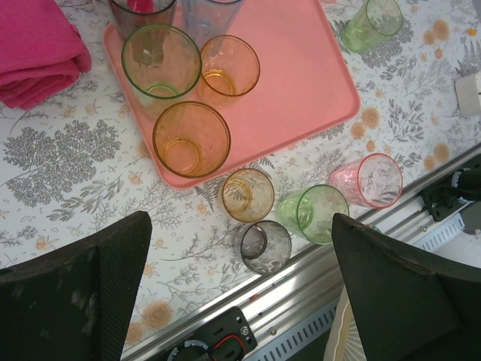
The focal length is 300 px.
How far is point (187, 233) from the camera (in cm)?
44.3
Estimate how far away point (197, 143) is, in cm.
44.0
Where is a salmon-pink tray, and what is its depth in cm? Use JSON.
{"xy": [304, 94], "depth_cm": 51.3}
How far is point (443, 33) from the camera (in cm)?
62.3
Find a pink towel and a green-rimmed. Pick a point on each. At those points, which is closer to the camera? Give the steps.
Pink towel: pixel (43, 54), depth ≈ 34.3 cm
Green-rimmed: pixel (306, 212), depth ≈ 48.8 cm
Compare the depths: 34.3 < 48.8
Closer to the camera: pink towel
